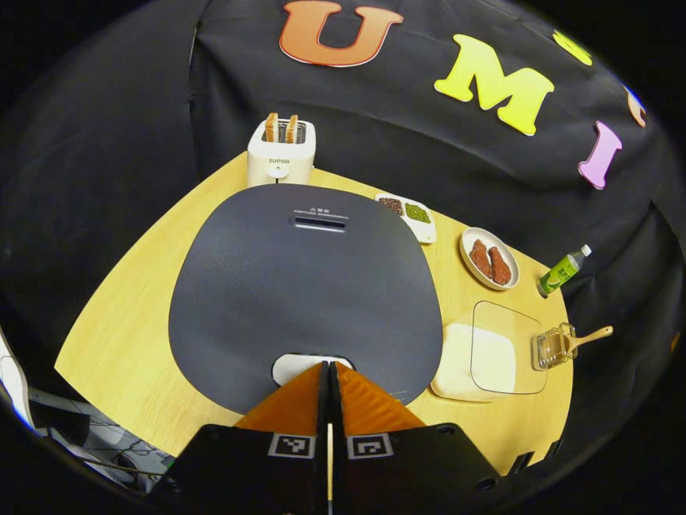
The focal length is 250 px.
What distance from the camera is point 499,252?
0.57 metres

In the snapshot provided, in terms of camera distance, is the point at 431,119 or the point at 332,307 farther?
the point at 431,119

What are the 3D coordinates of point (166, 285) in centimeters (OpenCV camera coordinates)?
(-29.0, 5.0, 33.1)

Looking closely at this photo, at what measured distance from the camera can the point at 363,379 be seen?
120 mm

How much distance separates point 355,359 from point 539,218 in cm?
85.8

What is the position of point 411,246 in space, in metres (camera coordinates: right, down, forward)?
(0.063, -0.012, 0.222)

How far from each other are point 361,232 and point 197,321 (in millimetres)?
157

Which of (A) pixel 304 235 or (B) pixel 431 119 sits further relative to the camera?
(B) pixel 431 119

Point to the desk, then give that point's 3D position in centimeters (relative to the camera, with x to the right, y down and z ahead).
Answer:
(135, 347), at (-30.5, 14.9, 24.5)

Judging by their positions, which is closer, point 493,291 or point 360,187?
point 493,291

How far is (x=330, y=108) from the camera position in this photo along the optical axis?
0.57 m

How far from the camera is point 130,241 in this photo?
0.62m

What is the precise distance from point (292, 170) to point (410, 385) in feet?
1.28

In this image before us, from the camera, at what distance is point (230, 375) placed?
0.13 meters

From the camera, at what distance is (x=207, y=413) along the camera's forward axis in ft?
0.73

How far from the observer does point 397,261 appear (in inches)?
8.17

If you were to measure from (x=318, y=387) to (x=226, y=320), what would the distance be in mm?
80

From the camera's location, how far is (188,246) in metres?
0.40
